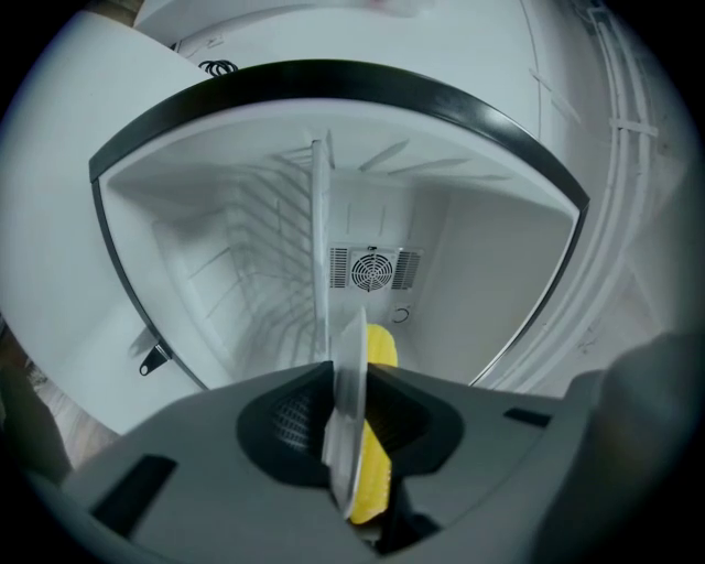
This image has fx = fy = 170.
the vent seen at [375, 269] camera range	32.3 cm
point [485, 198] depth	18.5 cm
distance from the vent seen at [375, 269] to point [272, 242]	20.1 cm
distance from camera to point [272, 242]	28.6 cm
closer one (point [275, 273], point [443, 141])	Point [443, 141]
